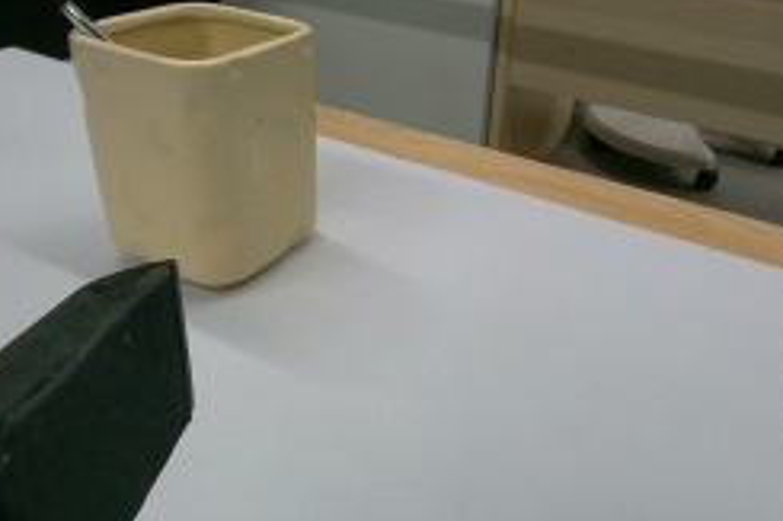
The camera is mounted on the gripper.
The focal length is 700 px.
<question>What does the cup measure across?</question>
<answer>96 mm.</answer>
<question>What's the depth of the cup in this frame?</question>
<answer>272 mm.</answer>
